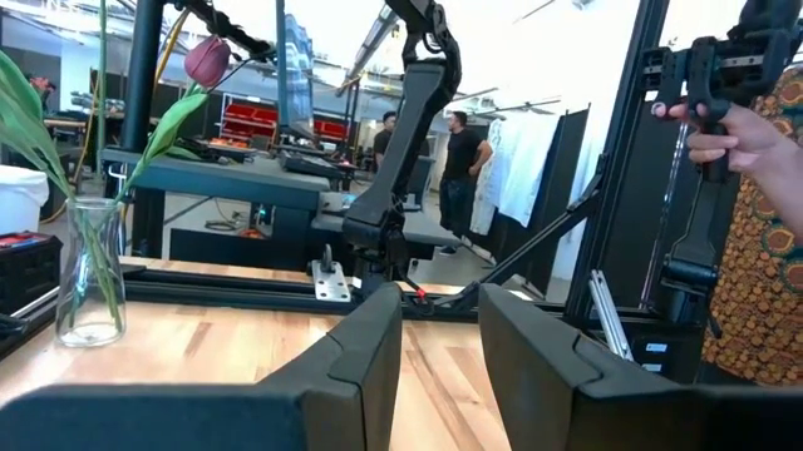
The fingertips would come level with the leaf near [29, 104] after a forward move of two hundred sixty-one millimetres.
The z-distance from the camera to the pink tulip is three hundred sixty-six millimetres.
The TCP, moving up or down in the tool frame to center on the leaf near [29, 104], needs to go thirty-eight millimetres up.
The planar move that aligns the end effector with the pink tulip is one hundred ninety-three millimetres to the left and seventy-four millimetres up.
To be in line with the leaf near [29, 104], the fingertips should slide three hundred thirty-two millimetres to the left.
